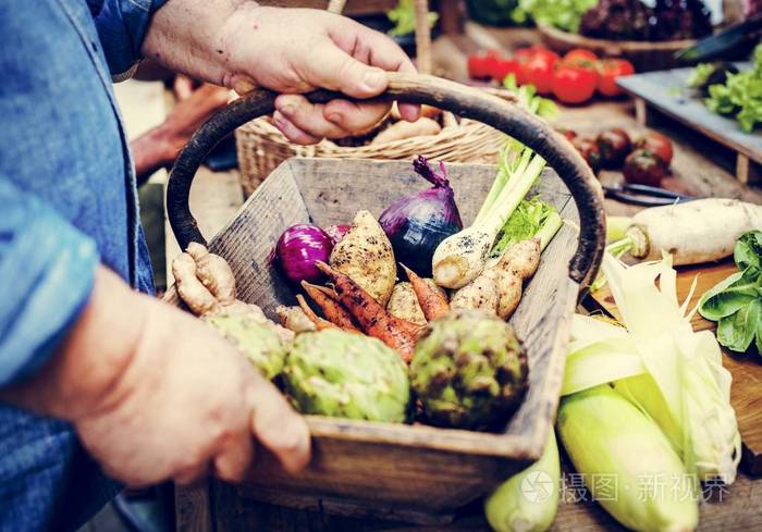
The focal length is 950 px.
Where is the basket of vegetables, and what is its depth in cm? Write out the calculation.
Location: (382, 332)
Endpoints: (314, 505), (487, 94)
Apparent span = √((487 − 314)² + (505 − 94)²) = 446 px
Real span ≈ 37.4 cm
Depth = focal length × real span / apparent span = 950 × 37.4 / 446 = 79.7 cm
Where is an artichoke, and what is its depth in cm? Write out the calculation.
Location: (346, 376)
Endpoints: (285, 360), (409, 394)
Apparent span = √((409 − 285)² + (394 − 360)²) = 129 px
Real span ≈ 9.2 cm
Depth = focal length × real span / apparent span = 950 × 9.2 / 129 = 67.8 cm
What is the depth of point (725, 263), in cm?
105.0
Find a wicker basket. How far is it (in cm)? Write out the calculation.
Location: (618, 48)
Endpoints: (542, 38), (693, 44)
Apparent span = √((693 − 542)² + (44 − 38)²) = 151 px
Real span ≈ 27.5 cm
Depth = focal length × real span / apparent span = 950 × 27.5 / 151 = 173.0 cm
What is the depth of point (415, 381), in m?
0.700
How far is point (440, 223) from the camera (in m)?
0.913
